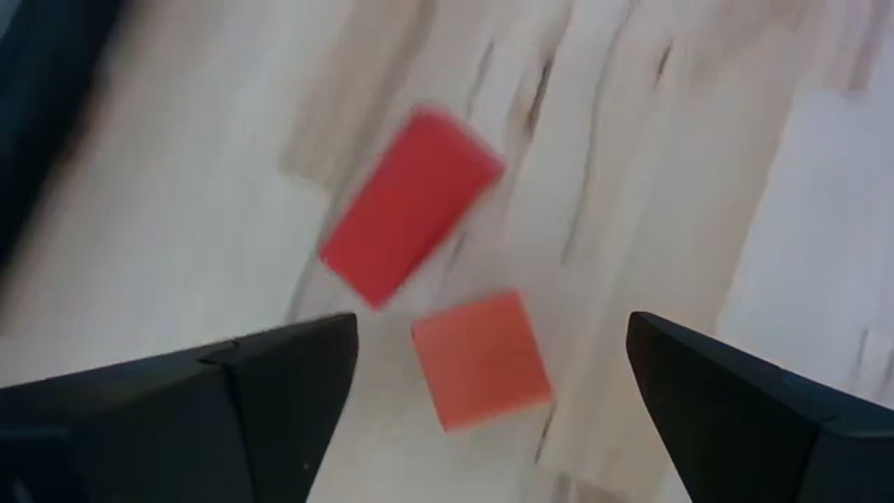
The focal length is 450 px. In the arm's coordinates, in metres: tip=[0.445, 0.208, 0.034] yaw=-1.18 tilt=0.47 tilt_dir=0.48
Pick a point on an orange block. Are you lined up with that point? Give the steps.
Orange block: pixel (472, 340)
Going straight down, the gripper lands at: (492, 333)
Offset right in the image ≈ -0.005 m
Offset up in the image ≈ -0.002 m
Image right, in the arm's axes = (cos(yaw), sin(yaw)) = (cos(-1.18), sin(-1.18)) = (0.381, -0.925)
Image up, in the arm's axes = (-sin(yaw), cos(yaw)) = (0.925, 0.381)
Move = offset right × image right + offset up × image up = -0.005 × (0.381, -0.925) + (-0.002) × (0.925, 0.381) = (-0.004, 0.004) m
Goal = tip + move = (0.445, 0.208) + (-0.004, 0.004) = (0.441, 0.212) m
Distance to move = √((-0.004)² + 0.004²) = 0.006 m
Lined up (within 0.02 m)? 0.006 < 0.02, so yes
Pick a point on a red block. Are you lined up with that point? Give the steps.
Red block: pixel (436, 169)
Going straight down, the gripper lands at: (492, 333)
Offset right in the image ≈ -0.015 m
Offset up in the image ≈ 0.046 m
Image right, in the arm's axes = (cos(yaw), sin(yaw)) = (cos(-1.18), sin(-1.18)) = (0.381, -0.925)
Image up, in the arm's axes = (-sin(yaw), cos(yaw)) = (0.925, 0.381)
Move = offset right × image right + offset up × image up = -0.015 × (0.381, -0.925) + 0.046 × (0.925, 0.381) = (0.037, 0.031) m
Goal = tip + move = (0.445, 0.208) + (0.037, 0.031) = (0.482, 0.239) m
Distance to move = √(0.037² + 0.031²) = 0.048 m
Lined up (within 0.02 m)? 0.048 ≥ 0.02, so no
